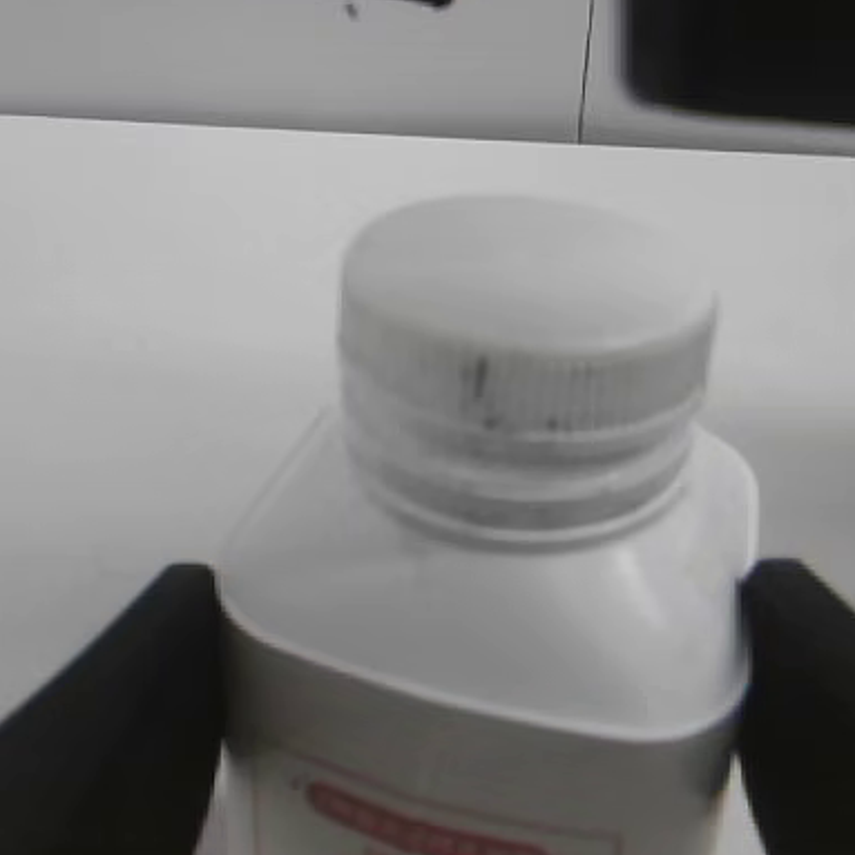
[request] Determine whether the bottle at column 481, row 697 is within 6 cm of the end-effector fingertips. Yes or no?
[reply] yes
